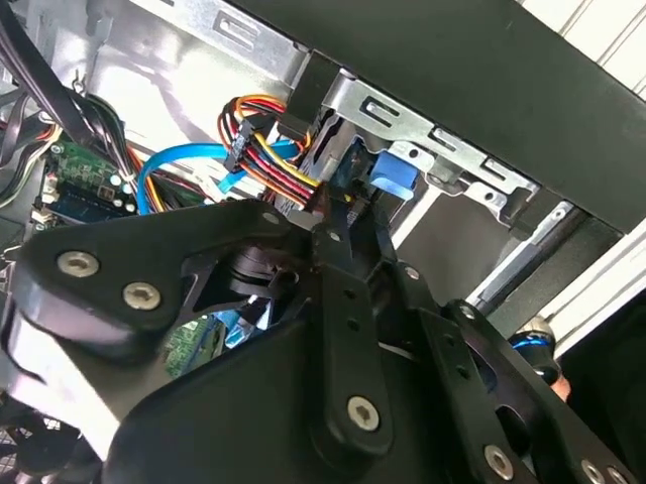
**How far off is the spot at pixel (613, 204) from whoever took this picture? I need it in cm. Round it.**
14

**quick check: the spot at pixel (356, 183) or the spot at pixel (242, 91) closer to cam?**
spot at pixel (356, 183)

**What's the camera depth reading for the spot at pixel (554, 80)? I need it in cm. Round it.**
12

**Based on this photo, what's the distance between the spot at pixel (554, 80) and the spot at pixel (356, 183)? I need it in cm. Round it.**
7

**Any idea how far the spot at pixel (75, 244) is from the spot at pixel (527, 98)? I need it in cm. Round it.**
12

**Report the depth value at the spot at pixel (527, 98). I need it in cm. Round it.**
12

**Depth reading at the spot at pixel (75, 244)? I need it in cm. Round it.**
7

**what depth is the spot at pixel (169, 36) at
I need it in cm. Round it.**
26

